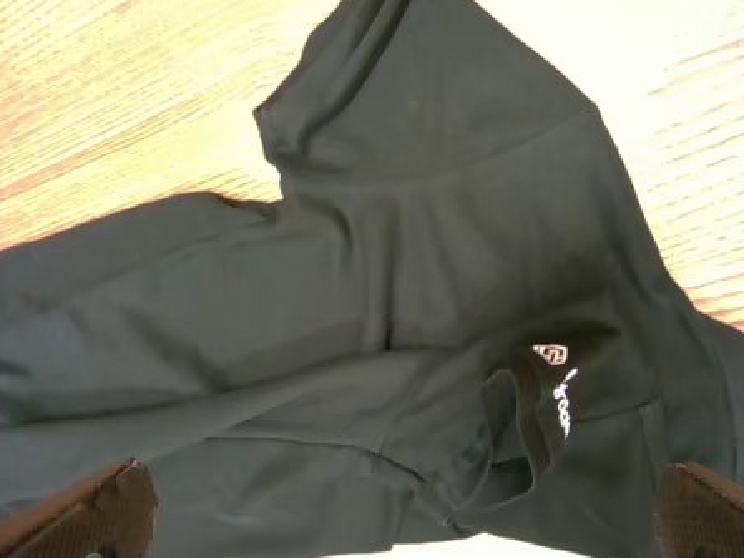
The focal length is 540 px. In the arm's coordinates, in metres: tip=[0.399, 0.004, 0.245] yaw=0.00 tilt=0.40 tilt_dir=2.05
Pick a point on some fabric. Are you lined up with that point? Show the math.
Fabric: at (278, 349)
Where the gripper would land: (481, 316)
Error right in the image ≈ -0.139 m
Error up in the image ≈ -0.027 m
Image right, in the arm's axes = (cos(yaw), sin(yaw)) = (cos(0.00), sin(0.00)) = (1.000, 0.000)
Image up, in the arm's axes = (-sin(yaw), cos(yaw)) = (0.000, 1.000)
Move = error right · image right + error up · image up = -0.139 · (1.000, 0.000) + (-0.027) · (0.000, 1.000) = (-0.139, -0.027) m
Target = tip + move = (0.399, 0.004) + (-0.139, -0.027) = (0.260, -0.023) m
Distance to move = √((-0.139)² + (-0.027)²) = 0.142 m
Lined up (within 0.02 m)? 0.142 ≥ 0.02, so no
